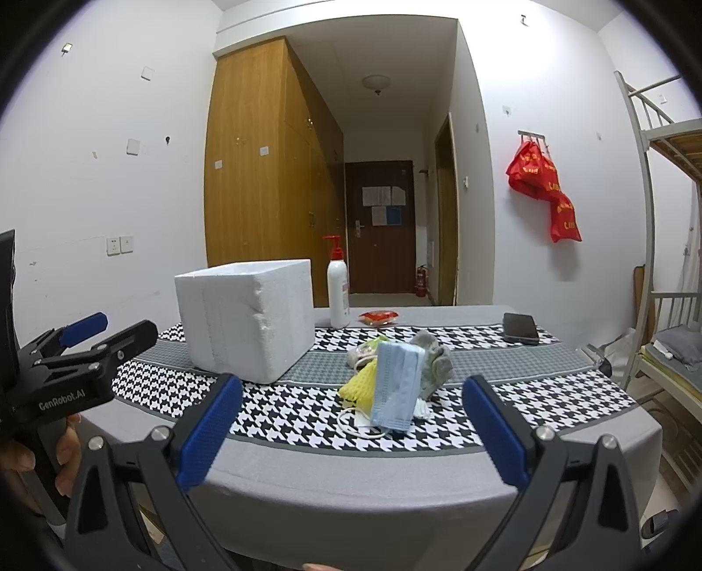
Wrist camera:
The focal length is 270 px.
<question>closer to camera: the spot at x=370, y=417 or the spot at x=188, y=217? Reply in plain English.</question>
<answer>Checking the spot at x=370, y=417 against the spot at x=188, y=217, the one with less depth is the spot at x=370, y=417.</answer>
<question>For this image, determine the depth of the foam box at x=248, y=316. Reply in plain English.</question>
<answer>The distance from the camera to the foam box at x=248, y=316 comes out to 0.34 metres.</answer>
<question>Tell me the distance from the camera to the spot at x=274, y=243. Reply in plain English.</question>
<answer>The scene depth at the spot at x=274, y=243 is 1.61 metres.</answer>
